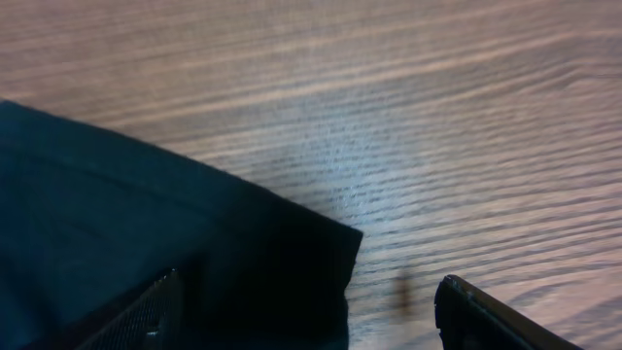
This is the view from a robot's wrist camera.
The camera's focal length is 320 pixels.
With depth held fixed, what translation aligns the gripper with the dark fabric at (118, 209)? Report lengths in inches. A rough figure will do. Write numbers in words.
Three inches left, then zero inches up.
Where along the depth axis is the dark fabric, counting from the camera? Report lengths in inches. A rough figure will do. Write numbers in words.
Five inches.
